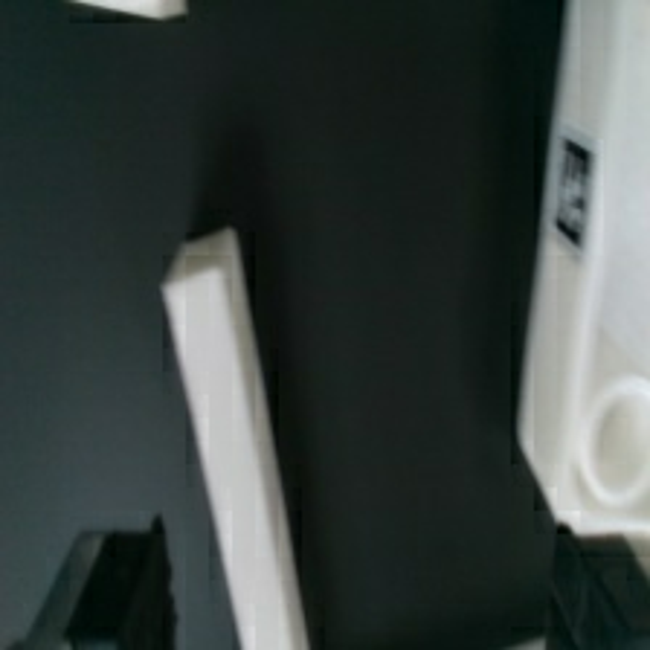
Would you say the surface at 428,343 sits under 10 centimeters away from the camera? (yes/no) No
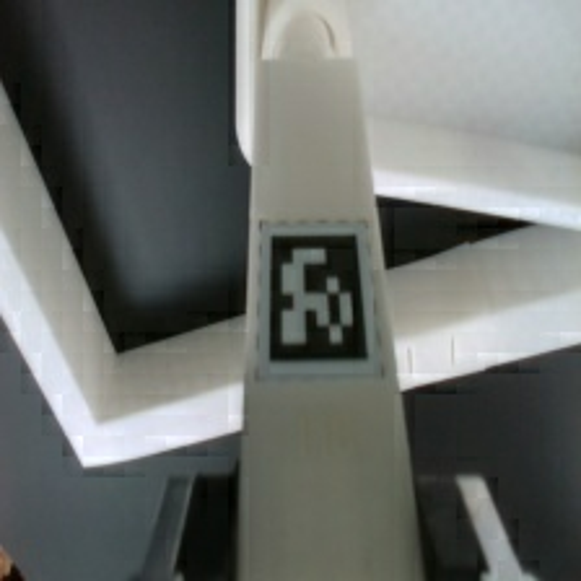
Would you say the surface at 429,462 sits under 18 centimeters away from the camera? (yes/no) No
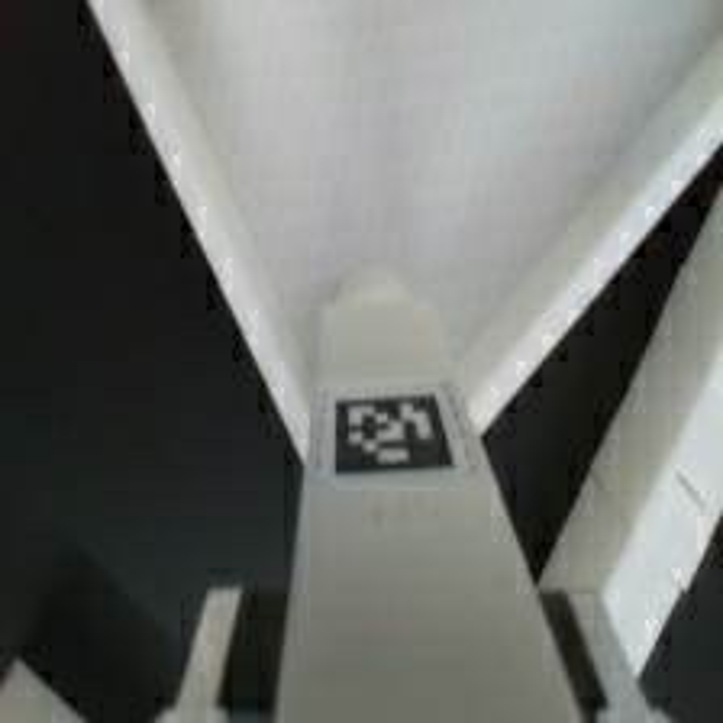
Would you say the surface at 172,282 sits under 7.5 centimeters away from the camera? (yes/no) No
